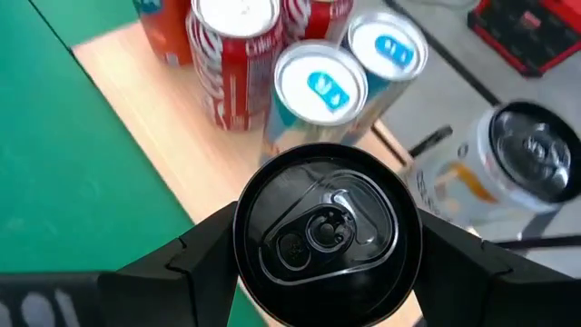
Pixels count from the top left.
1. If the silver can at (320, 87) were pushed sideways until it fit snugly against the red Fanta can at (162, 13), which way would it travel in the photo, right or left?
left
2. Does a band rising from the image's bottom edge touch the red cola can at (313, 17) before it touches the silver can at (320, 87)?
no
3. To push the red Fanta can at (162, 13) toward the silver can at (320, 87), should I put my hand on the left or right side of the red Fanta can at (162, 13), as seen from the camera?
left
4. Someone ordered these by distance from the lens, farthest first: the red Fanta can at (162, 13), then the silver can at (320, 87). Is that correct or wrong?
correct
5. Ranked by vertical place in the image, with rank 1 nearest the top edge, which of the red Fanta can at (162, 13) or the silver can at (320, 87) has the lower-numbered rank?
the red Fanta can
